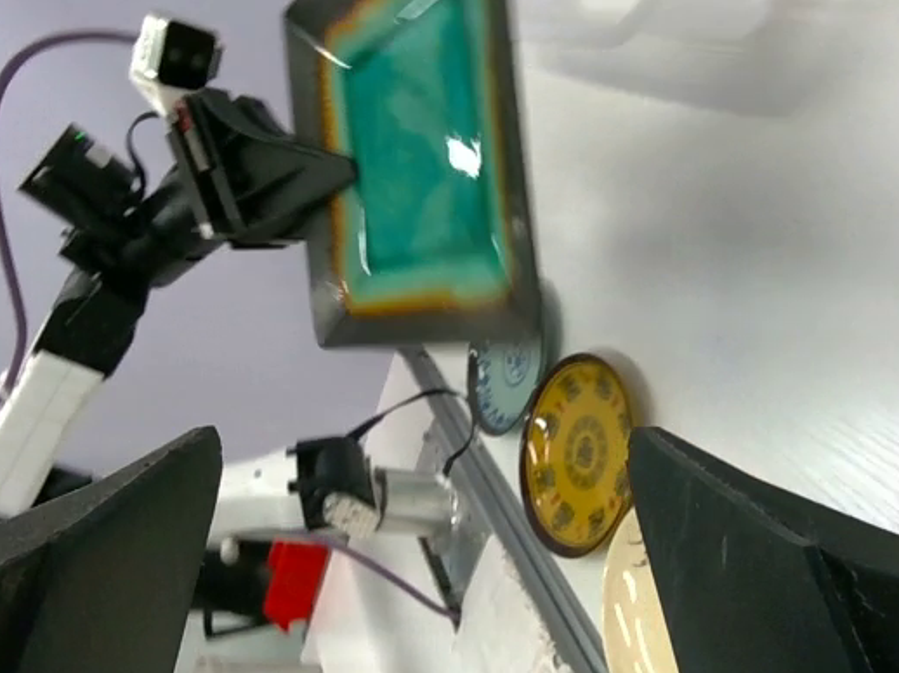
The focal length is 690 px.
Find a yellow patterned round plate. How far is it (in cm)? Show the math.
Location: (573, 477)
Edges: (571, 556), (580, 355)
Apparent span = √((580 - 571)² + (556 - 355)²) = 201 px
Real span ≈ 14.8 cm
Depth = focal length · real span / apparent span = 690 · 14.8 / 201 = 50.8 cm
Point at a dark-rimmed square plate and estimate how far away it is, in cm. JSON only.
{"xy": [419, 252], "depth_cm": 33.3}
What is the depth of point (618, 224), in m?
0.529
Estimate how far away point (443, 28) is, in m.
0.304
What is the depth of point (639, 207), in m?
0.507
